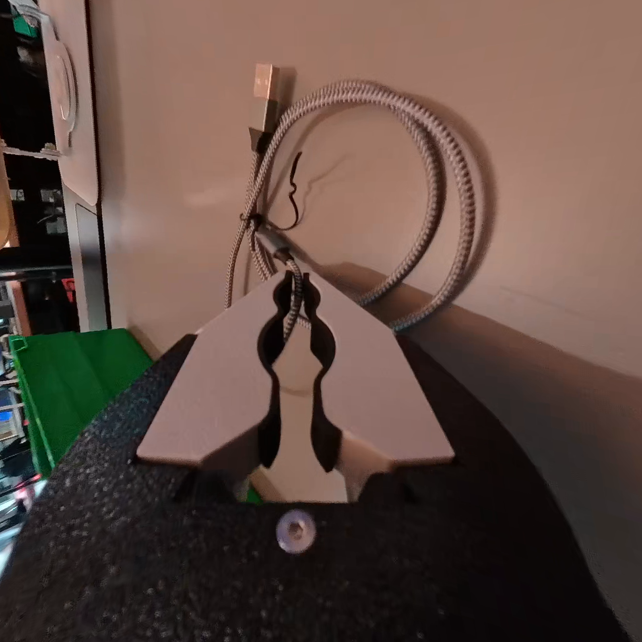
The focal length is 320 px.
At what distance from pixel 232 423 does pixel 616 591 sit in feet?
0.415

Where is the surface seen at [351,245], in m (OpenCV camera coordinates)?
(0.013, -0.033, 0.141)

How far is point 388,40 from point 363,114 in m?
0.023

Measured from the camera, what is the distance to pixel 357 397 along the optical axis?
0.079 m

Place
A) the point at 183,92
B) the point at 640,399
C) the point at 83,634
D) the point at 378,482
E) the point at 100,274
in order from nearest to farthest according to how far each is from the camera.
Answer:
the point at 83,634 → the point at 378,482 → the point at 640,399 → the point at 183,92 → the point at 100,274

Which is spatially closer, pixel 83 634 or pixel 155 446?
pixel 83 634

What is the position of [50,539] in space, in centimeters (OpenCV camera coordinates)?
(-4.4, 3.5, 5.1)

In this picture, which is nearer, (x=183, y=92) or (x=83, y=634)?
(x=83, y=634)

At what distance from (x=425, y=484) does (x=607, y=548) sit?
0.283 feet

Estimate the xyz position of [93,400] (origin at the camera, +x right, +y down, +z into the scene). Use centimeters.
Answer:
(-18.7, 6.4, 25.5)

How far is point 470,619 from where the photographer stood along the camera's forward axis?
0.045m

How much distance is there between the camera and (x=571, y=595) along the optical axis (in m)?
0.051

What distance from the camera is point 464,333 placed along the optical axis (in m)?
0.119

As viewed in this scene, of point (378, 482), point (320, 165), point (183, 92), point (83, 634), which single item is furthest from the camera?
point (183, 92)

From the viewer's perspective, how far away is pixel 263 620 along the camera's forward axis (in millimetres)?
43

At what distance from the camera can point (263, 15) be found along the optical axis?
0.473ft

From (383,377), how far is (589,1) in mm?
105

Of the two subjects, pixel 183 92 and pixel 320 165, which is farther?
pixel 183 92

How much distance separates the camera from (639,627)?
0.343 feet

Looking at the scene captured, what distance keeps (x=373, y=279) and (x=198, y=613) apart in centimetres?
11.6

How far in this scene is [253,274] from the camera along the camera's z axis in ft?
0.623

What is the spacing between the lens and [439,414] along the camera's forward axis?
0.250ft

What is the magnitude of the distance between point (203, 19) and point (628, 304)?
0.772 ft
